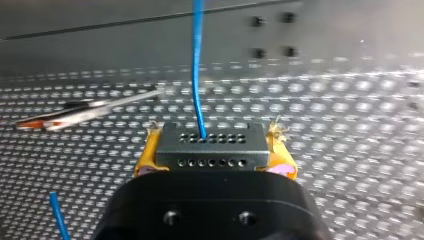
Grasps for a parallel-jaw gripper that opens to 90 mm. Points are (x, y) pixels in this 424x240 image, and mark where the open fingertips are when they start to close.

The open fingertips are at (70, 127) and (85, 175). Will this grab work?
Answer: No

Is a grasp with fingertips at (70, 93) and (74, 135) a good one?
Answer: Yes

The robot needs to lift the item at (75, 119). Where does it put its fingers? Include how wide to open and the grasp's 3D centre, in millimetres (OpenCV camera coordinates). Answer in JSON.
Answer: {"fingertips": [[64, 96], [70, 132]], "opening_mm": 28, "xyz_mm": [-110, -7, 231]}

